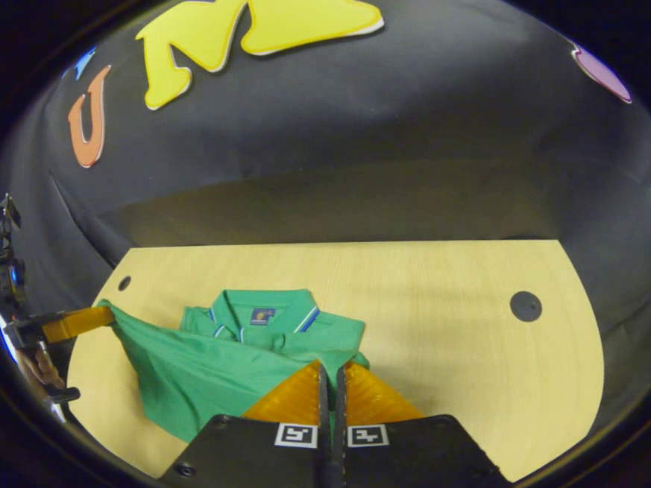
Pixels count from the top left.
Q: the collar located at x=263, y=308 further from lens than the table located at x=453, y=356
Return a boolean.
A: true
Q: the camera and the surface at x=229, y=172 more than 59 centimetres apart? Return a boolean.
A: false
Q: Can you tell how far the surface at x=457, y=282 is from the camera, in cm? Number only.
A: 30
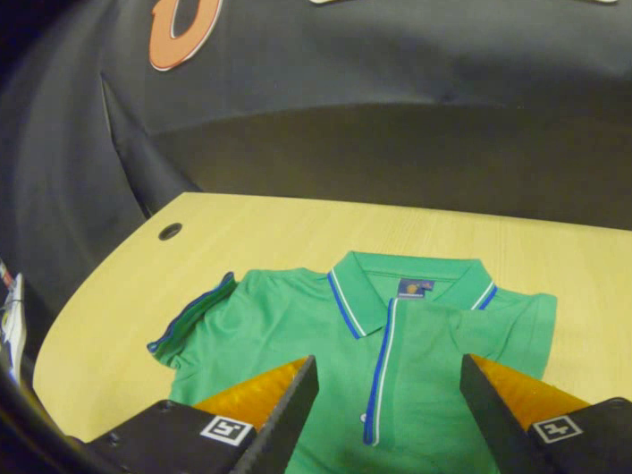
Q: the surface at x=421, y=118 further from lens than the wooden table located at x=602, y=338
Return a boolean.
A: true
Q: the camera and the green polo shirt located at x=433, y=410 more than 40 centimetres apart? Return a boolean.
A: false
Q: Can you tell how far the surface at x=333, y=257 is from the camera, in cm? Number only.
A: 35
